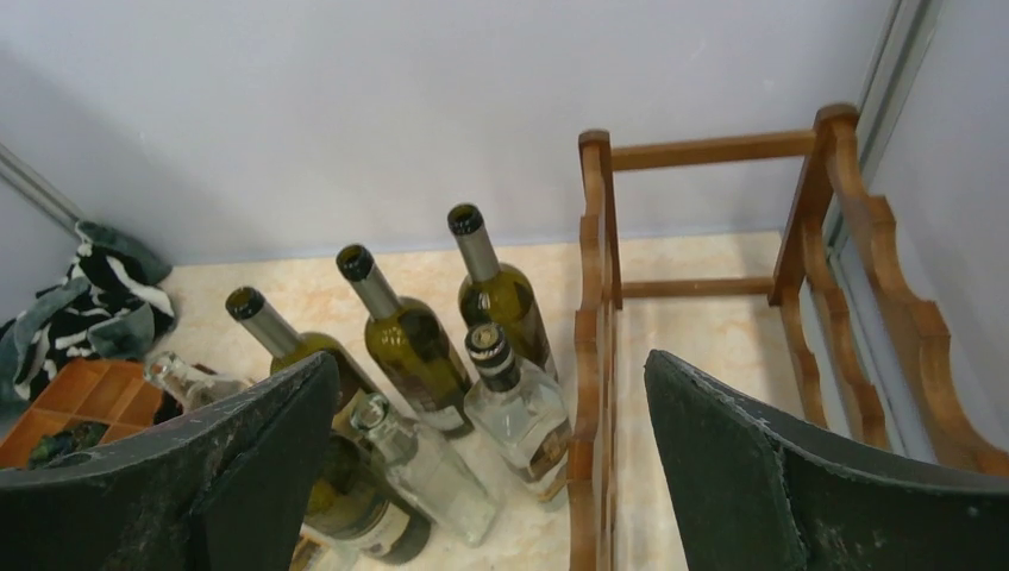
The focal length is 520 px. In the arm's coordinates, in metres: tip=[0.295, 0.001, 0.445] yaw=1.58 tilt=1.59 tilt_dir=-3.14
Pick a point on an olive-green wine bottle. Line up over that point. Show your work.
Olive-green wine bottle: pixel (411, 350)
Where the gripper would land: (567, 546)
Offset right in the image ≈ -0.134 m
Offset up in the image ≈ 0.189 m
Image right, in the arm's axes = (cos(yaw), sin(yaw)) = (cos(1.58), sin(1.58)) = (-0.009, 1.000)
Image up, in the arm's axes = (-sin(yaw), cos(yaw)) = (-1.000, -0.009)
Move = offset right × image right + offset up × image up = -0.134 × (-0.009, 1.000) + 0.189 × (-1.000, -0.009) = (-0.188, -0.136) m
Goal = tip + move = (0.295, 0.001) + (-0.188, -0.136) = (0.107, -0.135) m
Distance to move = √((-0.188)² + (-0.136)²) = 0.232 m
Lined up to begin with (within 0.02 m)? 0.232 ≥ 0.02, so no
